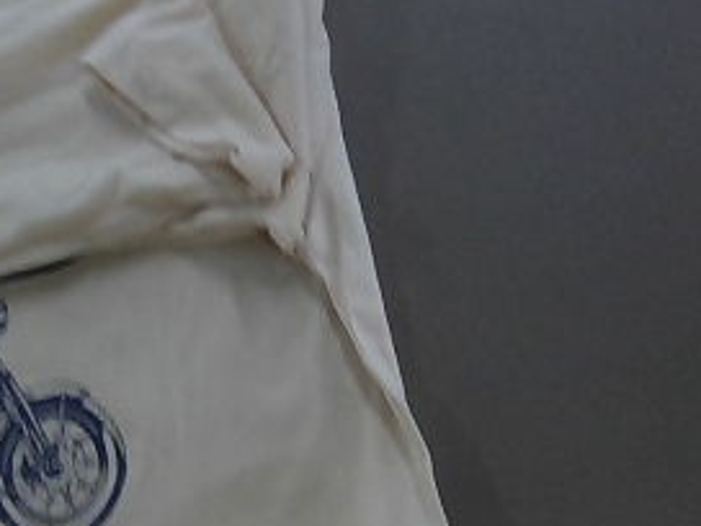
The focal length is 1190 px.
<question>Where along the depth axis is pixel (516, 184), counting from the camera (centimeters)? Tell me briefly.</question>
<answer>The depth is 41.6 cm.</answer>
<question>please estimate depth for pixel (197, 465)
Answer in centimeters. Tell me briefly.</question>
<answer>Its depth is about 38.3 cm.</answer>
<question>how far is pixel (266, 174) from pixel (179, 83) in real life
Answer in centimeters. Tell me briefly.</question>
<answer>I'd say 5.2 cm.</answer>
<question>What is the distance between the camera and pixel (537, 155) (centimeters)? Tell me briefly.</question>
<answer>Somewhere near 41.9 cm.</answer>
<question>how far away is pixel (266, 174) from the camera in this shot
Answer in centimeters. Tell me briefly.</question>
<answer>Close to 40.5 cm.</answer>
